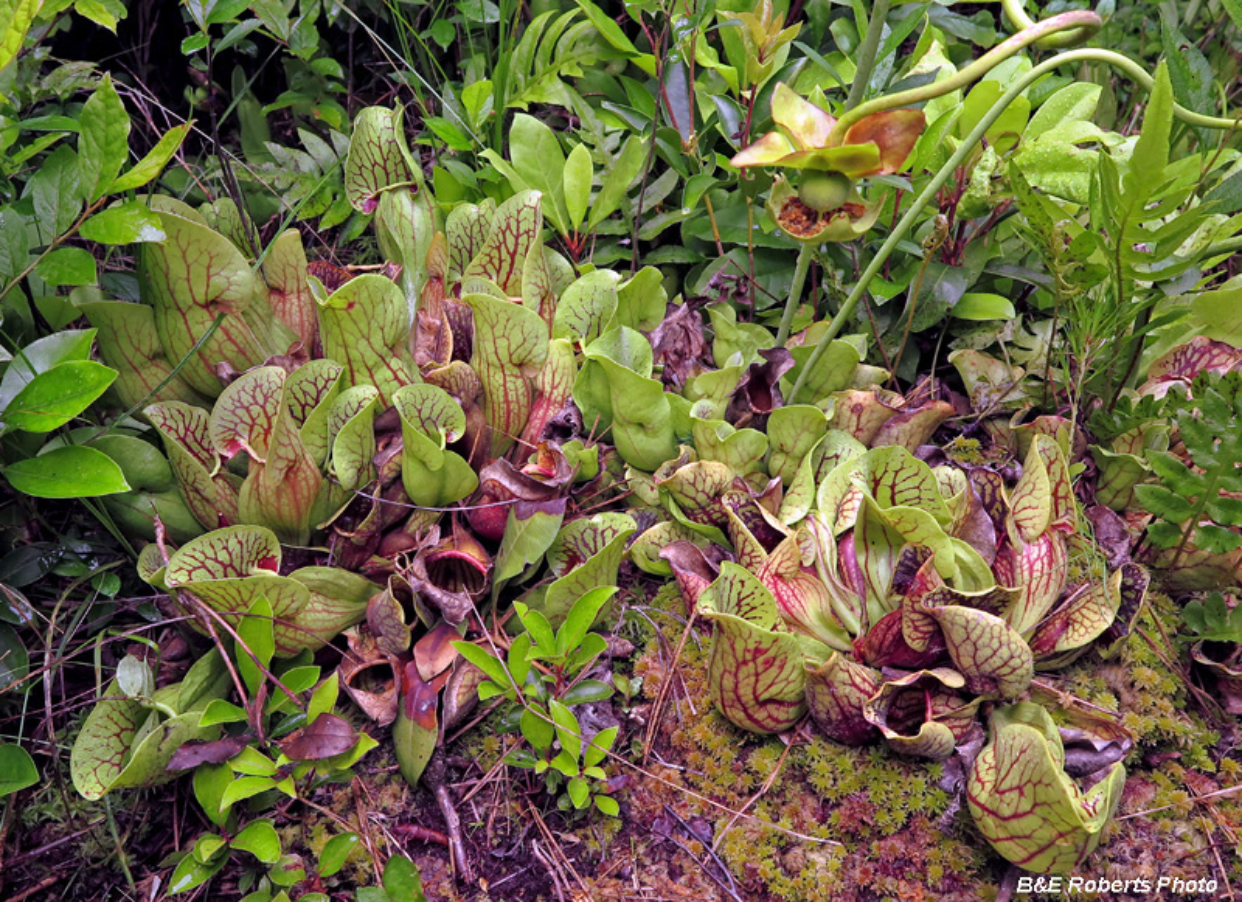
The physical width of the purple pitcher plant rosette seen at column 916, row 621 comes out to 196 mm.
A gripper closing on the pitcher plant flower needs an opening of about 63 mm.
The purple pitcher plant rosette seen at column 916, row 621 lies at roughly 441 mm from the camera.
